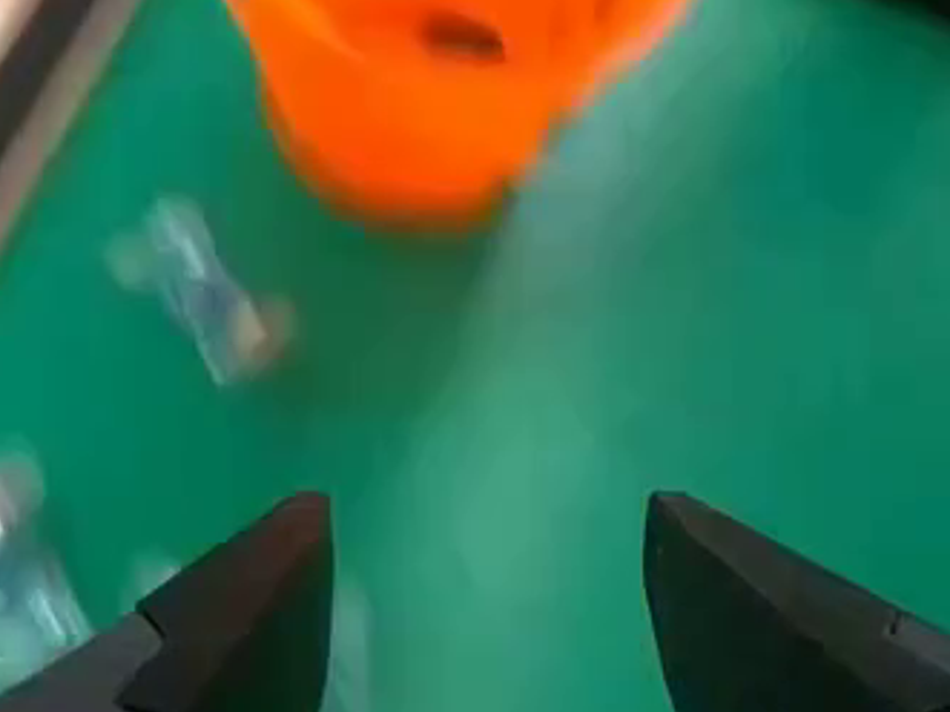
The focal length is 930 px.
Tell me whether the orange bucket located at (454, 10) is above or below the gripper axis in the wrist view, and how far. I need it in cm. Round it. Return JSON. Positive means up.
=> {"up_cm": 7}
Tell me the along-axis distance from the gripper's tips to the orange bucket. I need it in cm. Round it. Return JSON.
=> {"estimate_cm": 31}
